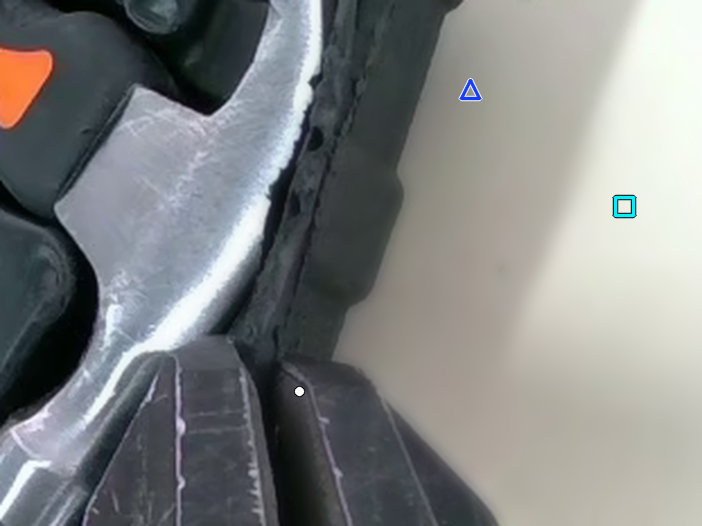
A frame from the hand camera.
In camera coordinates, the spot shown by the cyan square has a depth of 5.1 in.
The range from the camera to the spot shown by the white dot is 3.6 in.
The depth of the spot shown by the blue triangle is 5.7 in.
